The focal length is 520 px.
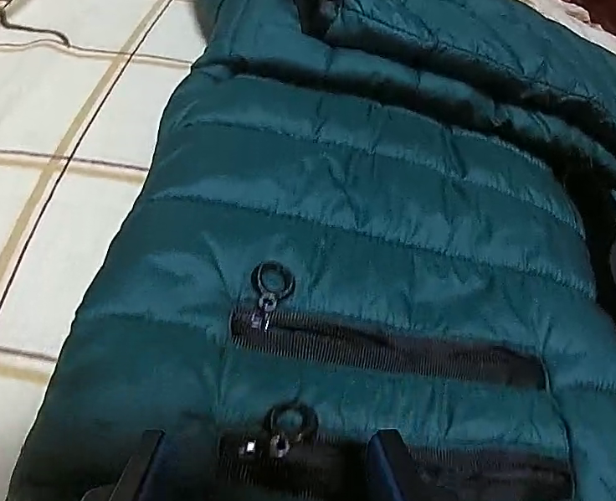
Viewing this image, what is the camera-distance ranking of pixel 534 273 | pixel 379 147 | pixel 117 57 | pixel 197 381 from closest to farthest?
1. pixel 197 381
2. pixel 534 273
3. pixel 379 147
4. pixel 117 57

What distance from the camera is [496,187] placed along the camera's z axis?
0.23 m

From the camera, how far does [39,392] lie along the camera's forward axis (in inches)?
5.64

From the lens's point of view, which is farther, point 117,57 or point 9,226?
point 117,57

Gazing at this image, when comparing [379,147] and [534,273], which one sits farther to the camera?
[379,147]

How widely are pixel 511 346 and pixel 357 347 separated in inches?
2.31

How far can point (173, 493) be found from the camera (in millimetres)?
111

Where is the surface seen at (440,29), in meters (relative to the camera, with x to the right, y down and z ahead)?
(0.068, -0.113, 0.239)

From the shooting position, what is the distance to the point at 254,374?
0.462ft

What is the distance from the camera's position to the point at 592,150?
0.27m

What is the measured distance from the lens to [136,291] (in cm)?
14.6

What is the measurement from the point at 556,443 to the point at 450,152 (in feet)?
0.47

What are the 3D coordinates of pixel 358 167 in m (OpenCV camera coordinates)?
(0.021, -0.034, 0.208)

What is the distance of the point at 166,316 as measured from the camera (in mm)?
144

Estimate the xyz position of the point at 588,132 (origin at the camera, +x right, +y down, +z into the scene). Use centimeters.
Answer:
(16.3, -7.2, 26.3)

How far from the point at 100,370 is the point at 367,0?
0.674 feet

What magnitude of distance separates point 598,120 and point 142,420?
0.28 m

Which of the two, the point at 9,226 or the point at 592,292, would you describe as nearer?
the point at 9,226

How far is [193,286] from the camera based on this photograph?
152 millimetres

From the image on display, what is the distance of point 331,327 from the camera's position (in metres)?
0.16

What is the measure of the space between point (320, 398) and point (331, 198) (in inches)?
3.16

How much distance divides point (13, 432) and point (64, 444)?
0.04 m

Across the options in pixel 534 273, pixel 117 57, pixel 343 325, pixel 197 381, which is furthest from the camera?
pixel 117 57
